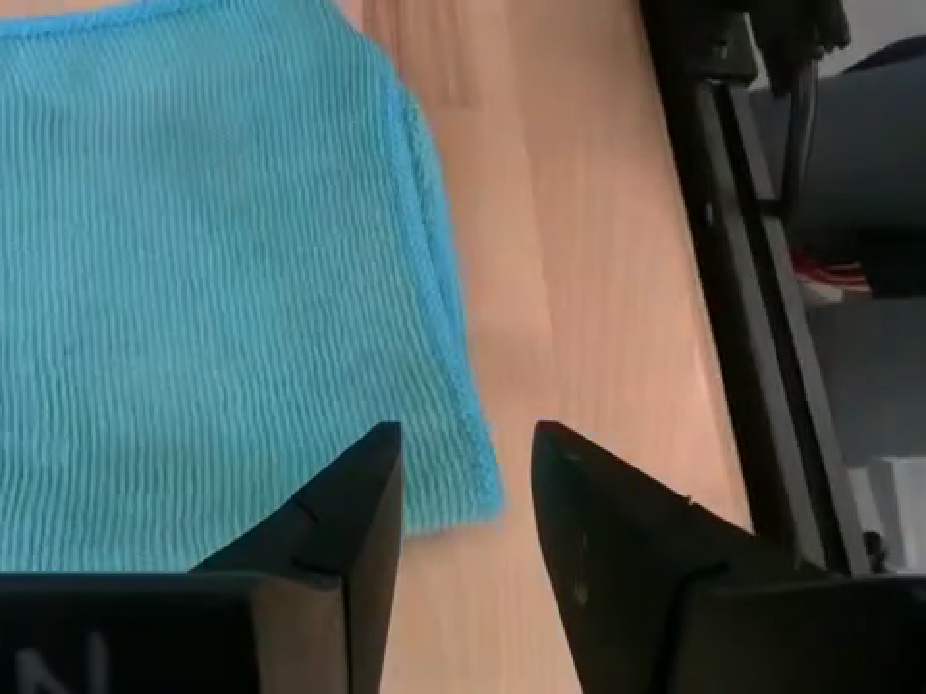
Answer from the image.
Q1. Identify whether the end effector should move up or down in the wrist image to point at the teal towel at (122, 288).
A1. up

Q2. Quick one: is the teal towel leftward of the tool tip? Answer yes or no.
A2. yes

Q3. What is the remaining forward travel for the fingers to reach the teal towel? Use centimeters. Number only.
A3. 5.5

